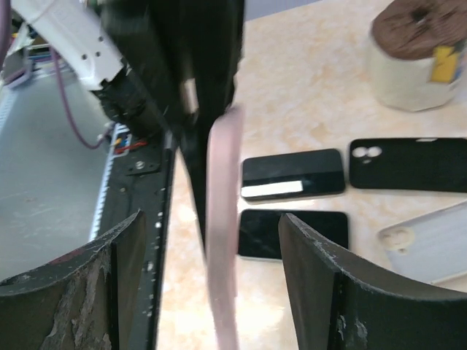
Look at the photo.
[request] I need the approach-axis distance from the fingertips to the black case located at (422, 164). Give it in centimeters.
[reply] Something like 19.5cm.
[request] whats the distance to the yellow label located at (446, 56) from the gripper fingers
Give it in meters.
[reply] It's 0.382m.
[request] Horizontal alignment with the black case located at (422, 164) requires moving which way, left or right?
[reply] Right, I think.
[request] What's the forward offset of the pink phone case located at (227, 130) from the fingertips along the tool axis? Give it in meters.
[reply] Approx. 0.037m.
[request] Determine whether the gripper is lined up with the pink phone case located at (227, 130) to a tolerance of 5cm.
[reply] Yes.
